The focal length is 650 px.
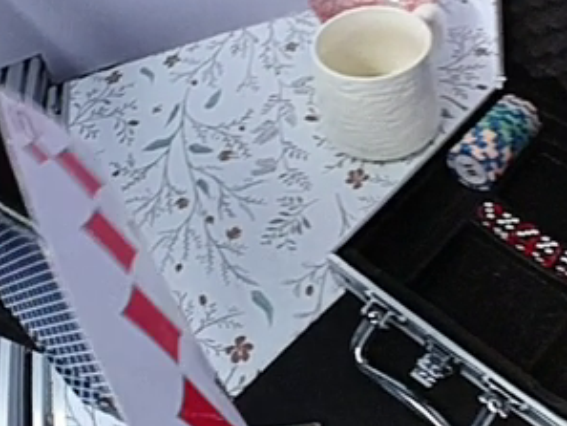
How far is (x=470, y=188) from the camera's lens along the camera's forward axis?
1.537 feet

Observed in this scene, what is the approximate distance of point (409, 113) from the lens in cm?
47.4

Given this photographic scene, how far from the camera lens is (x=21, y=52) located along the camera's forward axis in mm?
695

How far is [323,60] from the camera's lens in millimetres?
483

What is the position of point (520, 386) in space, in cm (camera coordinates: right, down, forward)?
(13.5, 10.0, 34.8)

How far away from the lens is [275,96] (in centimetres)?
57.9

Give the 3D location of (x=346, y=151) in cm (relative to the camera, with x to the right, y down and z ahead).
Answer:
(5.0, -4.9, 51.7)

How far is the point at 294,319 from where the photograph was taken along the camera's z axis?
44.2cm

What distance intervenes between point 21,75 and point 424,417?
1.849 feet

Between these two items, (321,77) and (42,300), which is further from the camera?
(321,77)

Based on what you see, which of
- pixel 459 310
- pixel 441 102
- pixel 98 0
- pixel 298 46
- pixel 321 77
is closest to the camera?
pixel 459 310

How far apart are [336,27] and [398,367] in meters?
0.260

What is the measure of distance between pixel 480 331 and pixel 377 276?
0.251ft

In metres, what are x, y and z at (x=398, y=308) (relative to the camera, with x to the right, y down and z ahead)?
(0.070, 0.059, 0.395)

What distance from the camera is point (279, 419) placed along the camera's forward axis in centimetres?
39.9

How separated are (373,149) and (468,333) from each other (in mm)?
179

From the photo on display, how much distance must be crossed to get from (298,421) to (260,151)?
235 mm

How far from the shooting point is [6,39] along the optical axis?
679 mm

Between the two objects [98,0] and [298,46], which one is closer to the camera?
[298,46]

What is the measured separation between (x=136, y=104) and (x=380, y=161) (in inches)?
9.78

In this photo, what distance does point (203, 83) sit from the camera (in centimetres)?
61.1

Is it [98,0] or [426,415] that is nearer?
[426,415]

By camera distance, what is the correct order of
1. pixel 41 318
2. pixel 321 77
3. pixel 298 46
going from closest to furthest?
1. pixel 41 318
2. pixel 321 77
3. pixel 298 46
